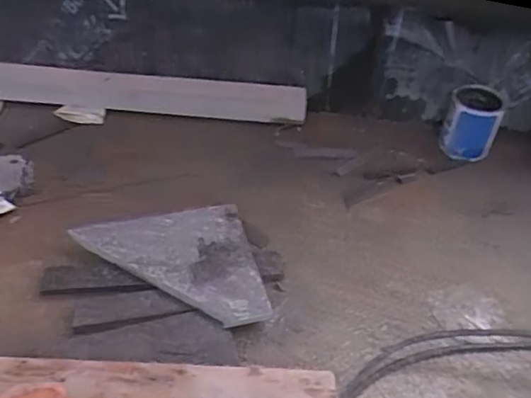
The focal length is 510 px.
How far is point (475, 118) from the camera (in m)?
0.996
